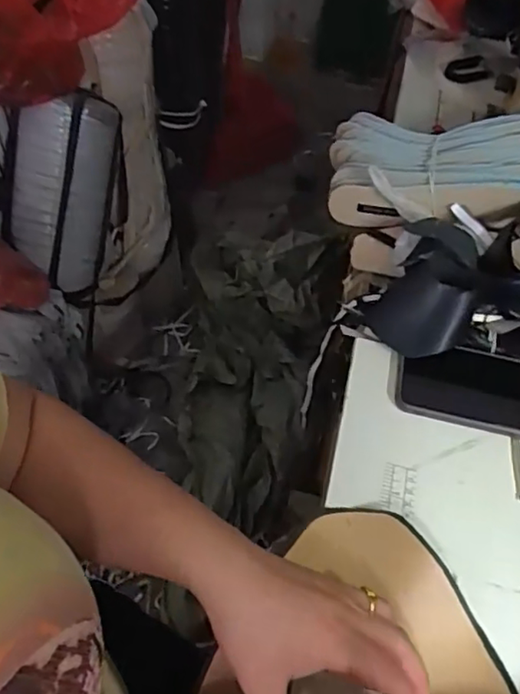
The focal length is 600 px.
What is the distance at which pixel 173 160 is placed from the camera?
1450 millimetres

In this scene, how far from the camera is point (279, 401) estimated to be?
48.20 inches

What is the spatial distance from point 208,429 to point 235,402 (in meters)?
0.080

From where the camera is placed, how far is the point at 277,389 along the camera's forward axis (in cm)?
126.9

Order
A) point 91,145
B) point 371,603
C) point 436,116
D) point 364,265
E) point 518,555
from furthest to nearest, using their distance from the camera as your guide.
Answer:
point 91,145, point 436,116, point 364,265, point 518,555, point 371,603

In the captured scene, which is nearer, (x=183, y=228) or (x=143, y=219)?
(x=143, y=219)

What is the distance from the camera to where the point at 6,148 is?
1.003 meters

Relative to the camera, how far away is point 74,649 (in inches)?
9.91

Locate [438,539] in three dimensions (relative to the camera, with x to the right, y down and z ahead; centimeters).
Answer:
(12.9, 13.9, 43.1)

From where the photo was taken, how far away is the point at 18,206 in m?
1.015

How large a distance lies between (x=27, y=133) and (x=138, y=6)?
28.9 centimetres

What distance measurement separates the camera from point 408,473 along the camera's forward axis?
0.460 metres

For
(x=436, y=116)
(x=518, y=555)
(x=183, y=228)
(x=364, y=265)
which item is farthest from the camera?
(x=183, y=228)

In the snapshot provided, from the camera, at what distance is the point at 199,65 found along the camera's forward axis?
138.8 centimetres

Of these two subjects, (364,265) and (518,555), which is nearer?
(518,555)

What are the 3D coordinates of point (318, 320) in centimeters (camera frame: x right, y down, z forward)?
(11.6, -5.2, 116.7)

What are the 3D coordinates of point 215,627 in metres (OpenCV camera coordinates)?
(-0.025, 0.159, 0.341)

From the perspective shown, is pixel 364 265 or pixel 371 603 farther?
pixel 364 265

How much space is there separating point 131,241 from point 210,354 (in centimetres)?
29.0

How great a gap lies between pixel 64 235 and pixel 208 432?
47.2 cm

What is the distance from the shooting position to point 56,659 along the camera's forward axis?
242mm

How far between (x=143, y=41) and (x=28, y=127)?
0.248 meters

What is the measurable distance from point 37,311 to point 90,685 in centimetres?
81.0
